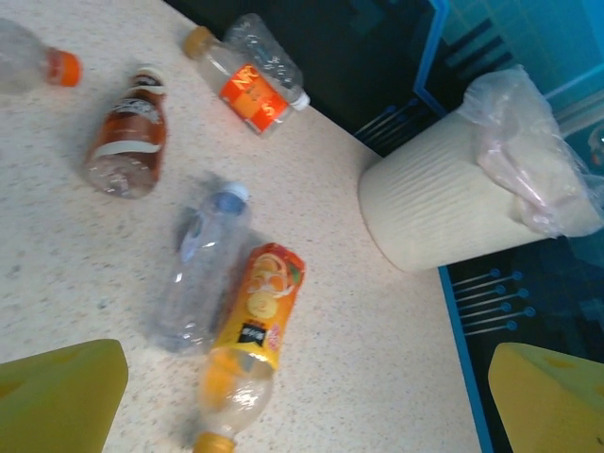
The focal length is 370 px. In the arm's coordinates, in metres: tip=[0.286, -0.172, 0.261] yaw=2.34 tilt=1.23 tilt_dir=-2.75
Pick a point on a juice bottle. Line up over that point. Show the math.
Juice bottle: pixel (254, 316)
Going straight down, the gripper lands at: (37, 425)
Error right in the image ≈ 0.126 m
Error up in the image ≈ 0.094 m
Image right, in the arm's axes = (cos(yaw), sin(yaw)) = (cos(2.34), sin(2.34)) = (-0.696, 0.718)
Image up, in the arm's axes = (-sin(yaw), cos(yaw)) = (-0.718, -0.696)
Move = error right · image right + error up · image up = 0.126 · (-0.696, 0.718) + 0.094 · (-0.718, -0.696) = (-0.155, 0.025) m
New position = tip + move = (0.286, -0.172) + (-0.155, 0.025) = (0.131, -0.147) m
Length of the move = √((-0.155)² + 0.025²) = 0.157 m
Lined up before moving (within 0.02 m)? 0.157 ≥ 0.02, so no
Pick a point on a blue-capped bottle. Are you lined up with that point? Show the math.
Blue-capped bottle: pixel (203, 265)
Going straight down, the gripper lands at: (37, 425)
Error right in the image ≈ 0.094 m
Error up in the image ≈ 0.152 m
Image right, in the arm's axes = (cos(yaw), sin(yaw)) = (cos(2.34), sin(2.34)) = (-0.696, 0.718)
Image up, in the arm's axes = (-sin(yaw), cos(yaw)) = (-0.718, -0.696)
Move = error right · image right + error up · image up = 0.094 · (-0.696, 0.718) + 0.152 · (-0.718, -0.696) = (-0.175, -0.038) m
New position = tip + move = (0.286, -0.172) + (-0.175, -0.038) = (0.111, -0.210) m
Length of the move = √((-0.175)² + (-0.038)²) = 0.179 m
Lined up (within 0.02 m)? 0.179 ≥ 0.02, so no
